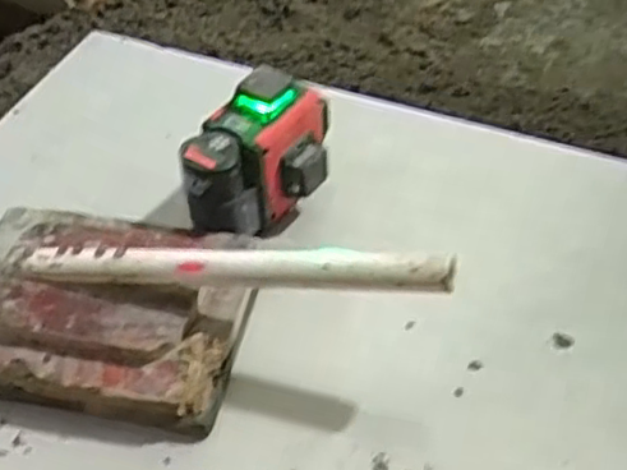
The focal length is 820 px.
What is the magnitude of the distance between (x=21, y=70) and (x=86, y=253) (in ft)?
1.290

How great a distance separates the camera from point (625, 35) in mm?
1007

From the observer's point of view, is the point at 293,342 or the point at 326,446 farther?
the point at 293,342

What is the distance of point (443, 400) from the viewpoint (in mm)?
602

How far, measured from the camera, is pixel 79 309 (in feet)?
1.946

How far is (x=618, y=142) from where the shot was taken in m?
0.762

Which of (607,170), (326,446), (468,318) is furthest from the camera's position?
(607,170)

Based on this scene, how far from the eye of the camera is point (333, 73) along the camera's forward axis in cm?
85.6

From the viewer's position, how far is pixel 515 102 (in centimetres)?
81.2

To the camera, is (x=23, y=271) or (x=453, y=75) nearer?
(x=23, y=271)

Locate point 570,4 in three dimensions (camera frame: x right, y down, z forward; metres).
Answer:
(0.329, -0.295, 1.050)

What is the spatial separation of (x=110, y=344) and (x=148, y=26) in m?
0.487

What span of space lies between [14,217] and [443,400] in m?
0.375

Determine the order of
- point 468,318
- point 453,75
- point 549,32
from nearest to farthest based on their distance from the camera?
point 468,318, point 453,75, point 549,32

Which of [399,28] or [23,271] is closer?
[23,271]

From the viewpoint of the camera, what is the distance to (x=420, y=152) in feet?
2.399

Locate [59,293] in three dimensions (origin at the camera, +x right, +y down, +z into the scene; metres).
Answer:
(-0.187, 0.043, 0.607)

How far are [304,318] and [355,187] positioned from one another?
5.30 inches

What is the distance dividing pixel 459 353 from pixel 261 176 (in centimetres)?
20.9

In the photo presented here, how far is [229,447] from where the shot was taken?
58.1 cm

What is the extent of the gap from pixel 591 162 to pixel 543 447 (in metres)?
0.279

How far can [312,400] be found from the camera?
599mm

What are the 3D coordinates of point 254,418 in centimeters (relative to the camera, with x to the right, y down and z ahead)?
(-4.2, 13.2, 59.5)
